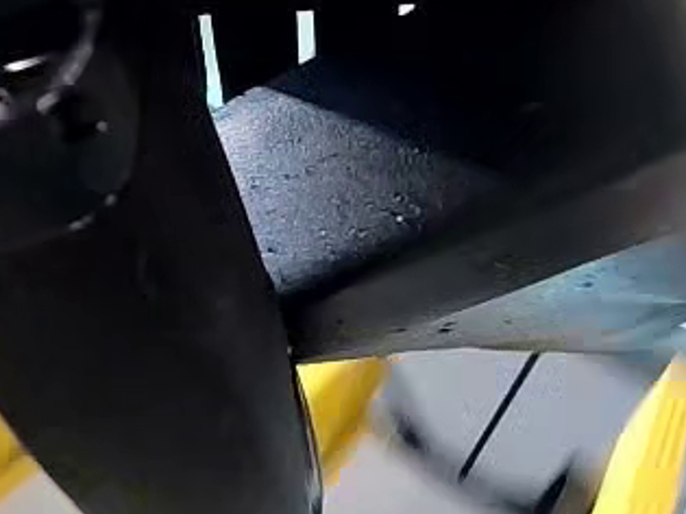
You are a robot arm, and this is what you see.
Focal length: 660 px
<question>At what distance from the camera does the spot at pixel <138, 229> appear in inches?</question>
<answer>2.4 inches</answer>
<question>What's the camera depth reading for the spot at pixel <168, 486> in inches?</question>
<answer>3.1 inches</answer>
<question>Could you estimate how far the spot at pixel <138, 371> is from the camera in inches?</question>
<answer>2.7 inches</answer>
<question>What's the z-distance of the spot at pixel <225, 299> from the camera in inches?</question>
<answer>2.7 inches</answer>
<question>i need the depth for the spot at pixel <101, 469>
I need it in inches.</question>
<answer>3.0 inches</answer>
<question>Guess how far the spot at pixel <35, 380> is from the lens. I need it in inches.</question>
<answer>2.7 inches</answer>
<question>I'd like to know the distance between the spot at pixel <138, 229> and the spot at pixel <168, 486>. I need it in inches.</question>
<answer>1.4 inches</answer>
